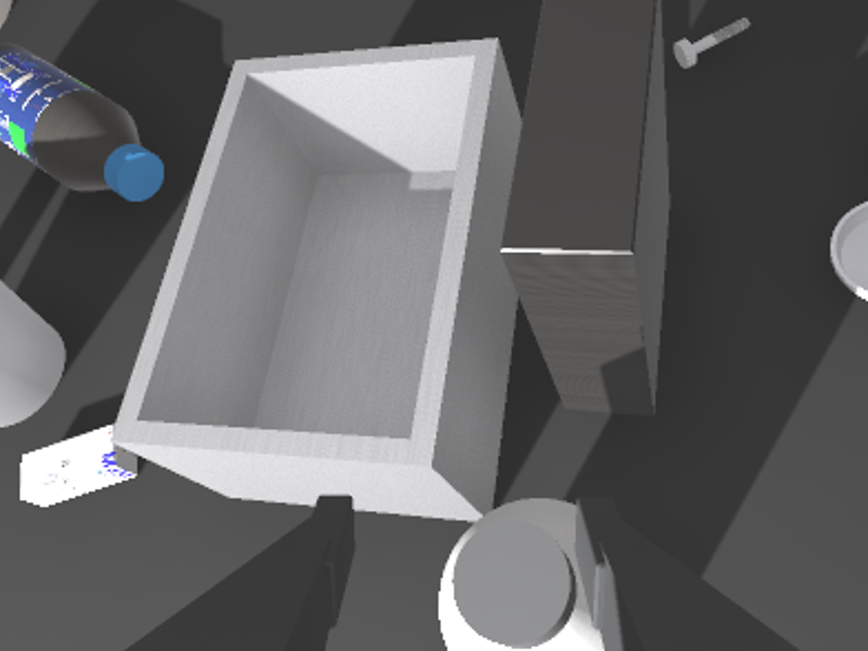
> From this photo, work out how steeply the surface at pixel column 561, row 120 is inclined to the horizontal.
approx. 0°
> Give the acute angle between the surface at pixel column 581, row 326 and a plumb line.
approx. 0°
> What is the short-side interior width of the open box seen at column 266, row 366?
approx. 11.1 cm
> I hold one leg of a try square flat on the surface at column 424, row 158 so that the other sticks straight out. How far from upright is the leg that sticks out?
approx. 90°
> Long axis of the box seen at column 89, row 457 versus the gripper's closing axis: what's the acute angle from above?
approx. 14°
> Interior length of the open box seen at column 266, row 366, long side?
approx. 17.0 cm
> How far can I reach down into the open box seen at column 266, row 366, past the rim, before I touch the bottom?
approx. 8.3 cm
